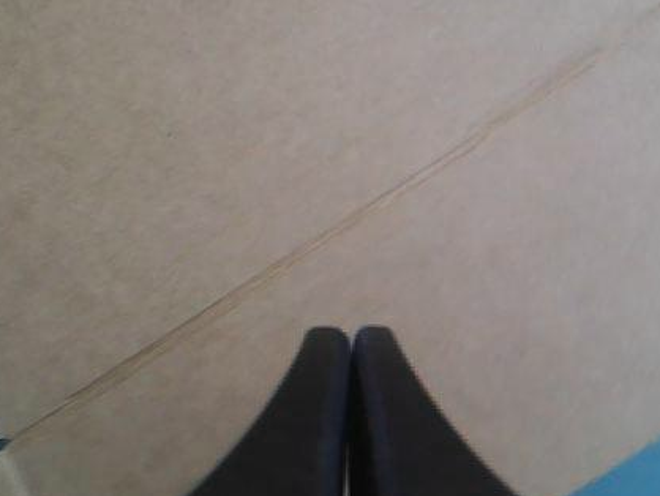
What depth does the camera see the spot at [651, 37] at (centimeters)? It's roughly 28.5 centimeters from the lens.
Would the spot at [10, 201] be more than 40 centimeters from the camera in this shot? no
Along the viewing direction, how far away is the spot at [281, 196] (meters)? The spot at [281, 196] sits about 0.263 meters away.
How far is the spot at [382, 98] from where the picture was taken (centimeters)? Roughly 27.2 centimeters.
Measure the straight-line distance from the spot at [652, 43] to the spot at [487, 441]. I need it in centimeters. Approximately 15.7 centimeters.
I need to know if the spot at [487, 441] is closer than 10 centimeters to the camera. no
